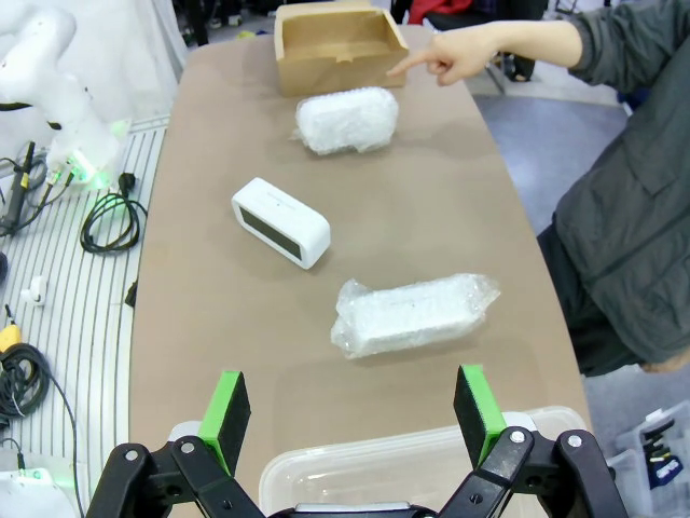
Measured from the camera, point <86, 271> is 68.0 cm away.
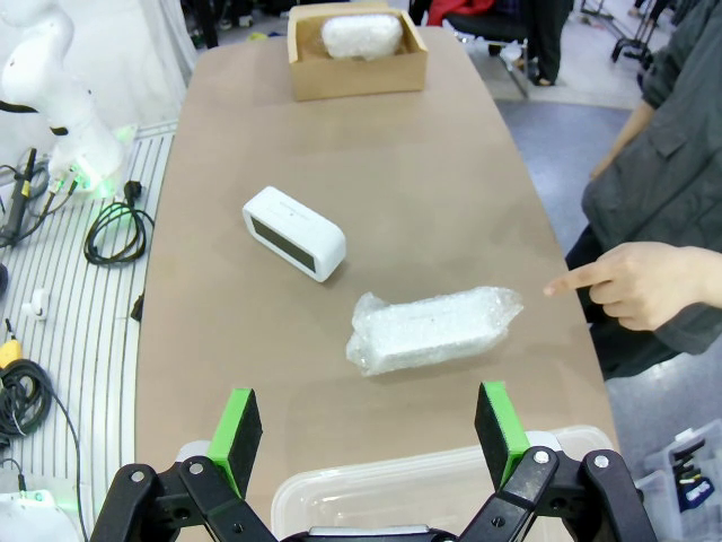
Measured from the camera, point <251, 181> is 61.5 cm away.
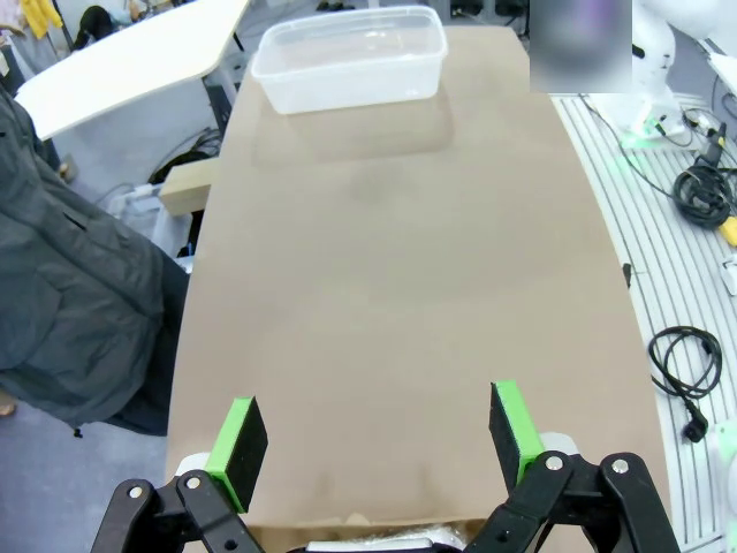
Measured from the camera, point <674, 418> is 50.5 cm away.
